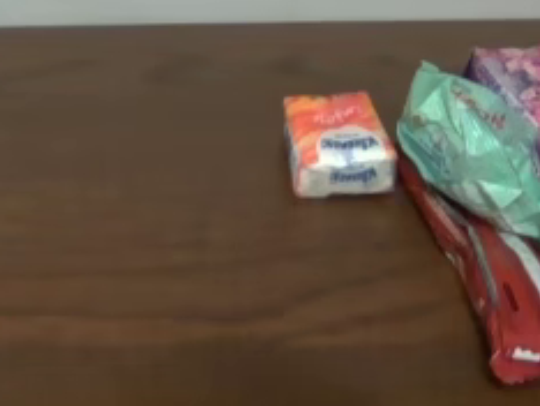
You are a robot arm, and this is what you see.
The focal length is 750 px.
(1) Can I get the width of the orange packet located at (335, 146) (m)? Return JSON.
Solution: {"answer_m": 0.053}
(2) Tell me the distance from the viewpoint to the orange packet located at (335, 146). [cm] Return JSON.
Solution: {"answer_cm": 39.8}
